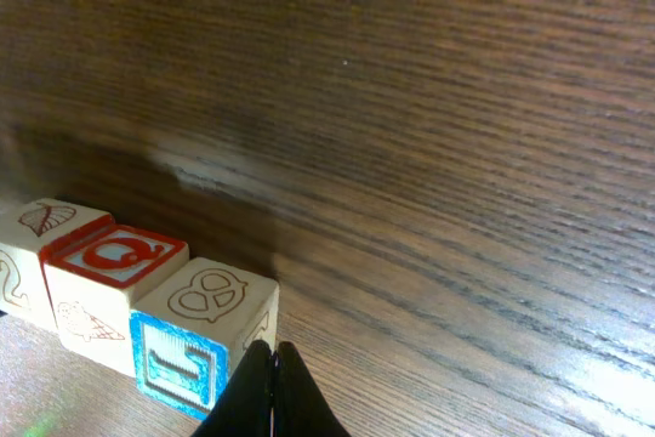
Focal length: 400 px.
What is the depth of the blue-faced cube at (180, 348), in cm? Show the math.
Actual span ≈ 4.4 cm
Endpoints: (140, 389), (255, 274)
Span in pixels = √((255 − 140)² + (389 − 274)²) = 163 px
Depth = focal length × actual span / span in pixels = 400 × 4.4 / 163 = 10.8 cm
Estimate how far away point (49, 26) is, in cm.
11.6
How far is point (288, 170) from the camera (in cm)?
10.1
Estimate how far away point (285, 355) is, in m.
0.082
